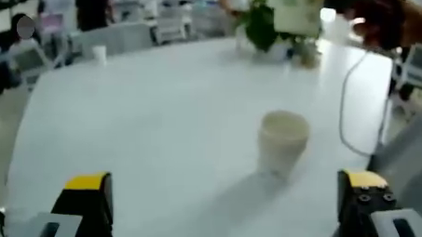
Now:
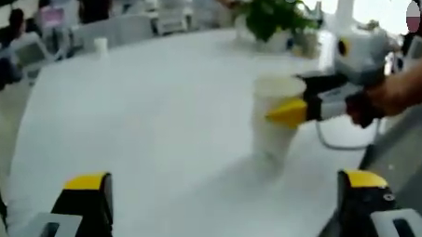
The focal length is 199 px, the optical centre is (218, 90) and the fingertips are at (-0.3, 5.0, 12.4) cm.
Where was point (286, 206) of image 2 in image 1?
[292, 220]
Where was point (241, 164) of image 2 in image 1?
[246, 177]
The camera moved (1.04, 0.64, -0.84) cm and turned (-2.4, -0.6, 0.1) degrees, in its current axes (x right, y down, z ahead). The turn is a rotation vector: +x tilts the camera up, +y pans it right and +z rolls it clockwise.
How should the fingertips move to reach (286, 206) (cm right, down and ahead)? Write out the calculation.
In image 1: (292, 220)
Lens distortion: too large to triangulate
Estimated depth ≈ 24.7 cm
Right of the camera ≈ 10.1 cm
Down from the camera ≈ 17.3 cm
From the fingertips = (right, down, depth) − fingertips = (10.1, 17.3, 24.7) − (-0.3, 5.0, 12.4) = (10.4, 12.3, 12.3) cm
Between the fingers? no
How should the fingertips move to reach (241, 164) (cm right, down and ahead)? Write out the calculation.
In image 1: (246, 177)
Lens distortion: small
Corrected for the turn = (246, 177) rotated by (2.4, 0.6, -0.1) degrees = (248, 167)
Disparity in x = 248 − 241 = 7 px, too small to triangulate
Estimated depth ≈ 33.2 cm
Right of the camera ≈ 4.1 cm
Down from the camera ≈ 12.9 cm
From the fingertips = (right, down, depth) − fingertips = (4.1, 12.9, 33.2) − (-0.3, 5.0, 12.4) = (4.4, 7.9, 20.8) cm
Between the fingers? no
